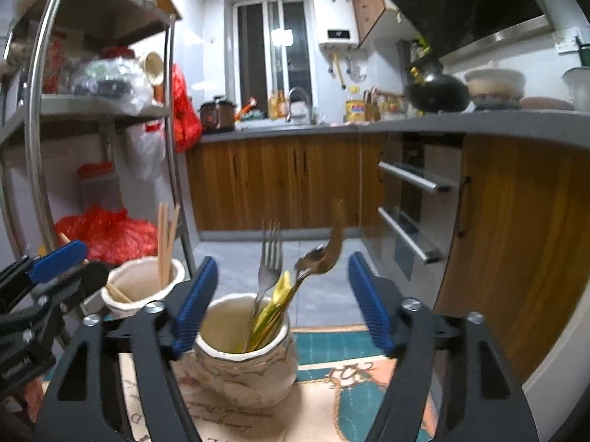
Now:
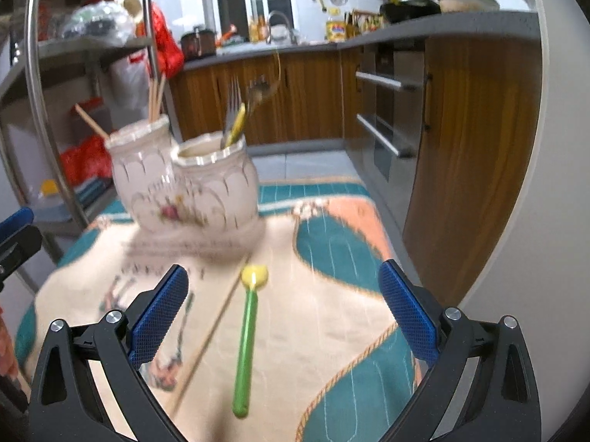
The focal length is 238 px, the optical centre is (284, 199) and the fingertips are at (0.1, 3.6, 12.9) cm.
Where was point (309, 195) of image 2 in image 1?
[351, 355]
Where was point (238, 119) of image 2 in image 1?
[277, 288]
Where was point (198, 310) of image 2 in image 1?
out of view
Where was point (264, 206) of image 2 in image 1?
[298, 367]
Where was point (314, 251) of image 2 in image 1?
[357, 427]
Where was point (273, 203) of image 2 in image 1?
[309, 363]
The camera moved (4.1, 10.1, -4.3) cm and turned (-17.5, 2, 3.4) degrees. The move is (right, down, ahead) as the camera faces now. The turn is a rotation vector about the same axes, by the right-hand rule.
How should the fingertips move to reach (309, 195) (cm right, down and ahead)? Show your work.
Match in image 1: (351, 355)
Lens distortion: too large to triangulate
Estimated depth ~ 30.9 cm
Right of the camera = (x - centre x) * depth / focal length = (309 - 284) * 30.9 / 238 = 3.2 cm
Down from the camera = (y - centre y) * depth / focal length = (195 - 199) * 30.9 / 238 = -0.5 cm
Offset = (right, down, depth) - fingertips = (3.2, -0.5, 30.9) - (0.1, 3.6, 12.9) = (3.1, -4.1, 18.0) cm
Is that point where the fingertips would close? no
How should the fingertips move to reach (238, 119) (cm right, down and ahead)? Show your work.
Match in image 1: (277, 288)
Lens distortion: too large to triangulate
Estimated depth ~ 23.5 cm
Right of the camera ~ -4.8 cm
Down from the camera ~ -8.3 cm
Offset = (right, down, depth) - fingertips = (-4.8, -8.3, 23.5) - (0.1, 3.6, 12.9) = (-4.9, -11.9, 10.6) cm
Is that point where the fingertips would close? no
